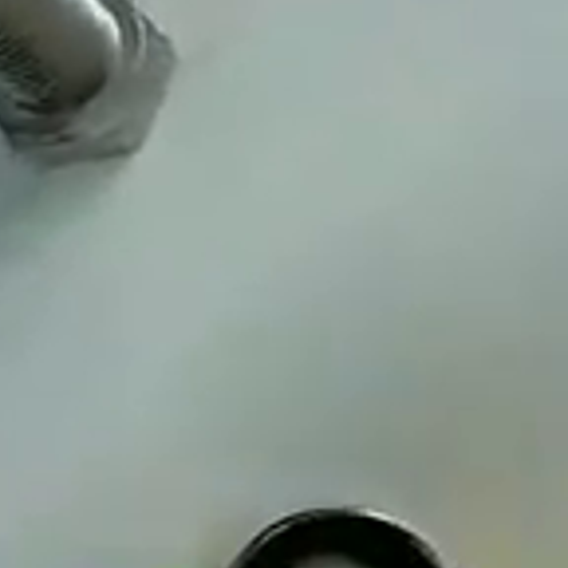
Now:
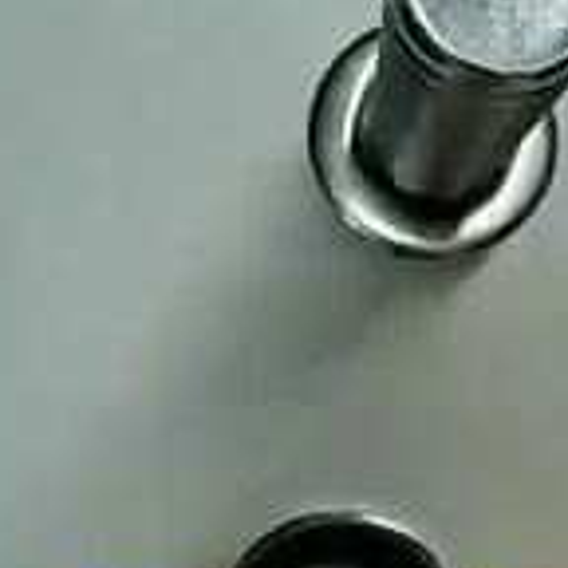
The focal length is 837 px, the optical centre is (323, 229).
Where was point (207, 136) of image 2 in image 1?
out of view
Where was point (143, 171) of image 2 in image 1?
out of view
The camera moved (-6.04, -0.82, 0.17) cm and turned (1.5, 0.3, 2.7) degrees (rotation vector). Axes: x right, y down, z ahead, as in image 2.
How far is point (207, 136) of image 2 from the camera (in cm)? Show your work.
In image 1: out of view, so can't triangulate
Depth by eye ≈ 13.7 cm
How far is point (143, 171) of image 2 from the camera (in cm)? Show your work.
In image 1: out of view, so can't triangulate
Depth by eye ≈ 13.6 cm
